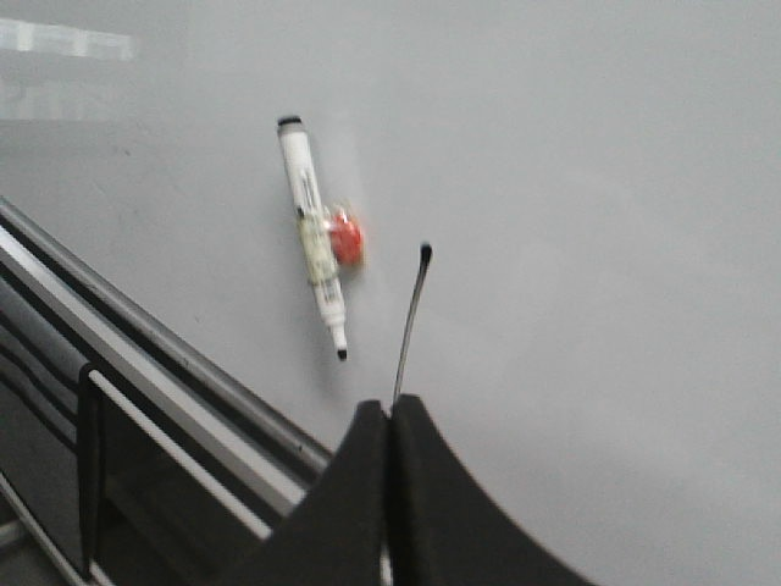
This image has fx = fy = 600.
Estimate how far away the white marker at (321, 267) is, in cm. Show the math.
Actual size ≈ 13.3 cm
Opposite edges: (289, 118), (342, 359)
Size in pixels = √((342 - 289)² + (359 - 118)²) = 247 px
Distance from the camera = focal length · actual size / size in pixels = 600 · 13.3 / 247 = 32.3 cm
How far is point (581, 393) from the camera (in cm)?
26.1
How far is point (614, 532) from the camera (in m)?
0.265
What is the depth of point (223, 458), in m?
0.444
